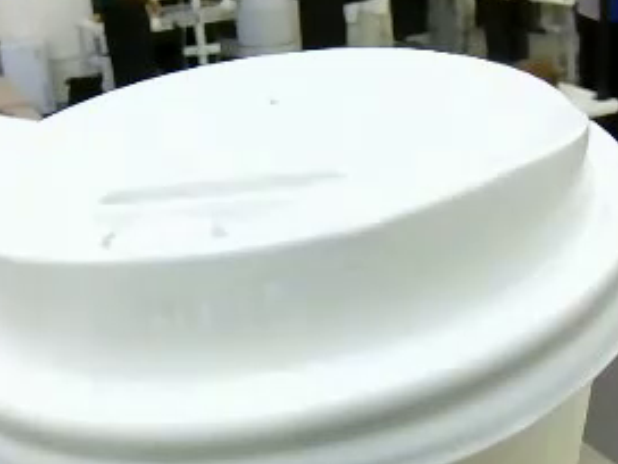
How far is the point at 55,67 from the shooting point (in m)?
6.05

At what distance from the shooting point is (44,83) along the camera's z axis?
19.390 feet

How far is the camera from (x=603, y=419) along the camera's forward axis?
229.7 cm

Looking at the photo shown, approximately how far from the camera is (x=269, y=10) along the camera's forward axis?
15.737ft
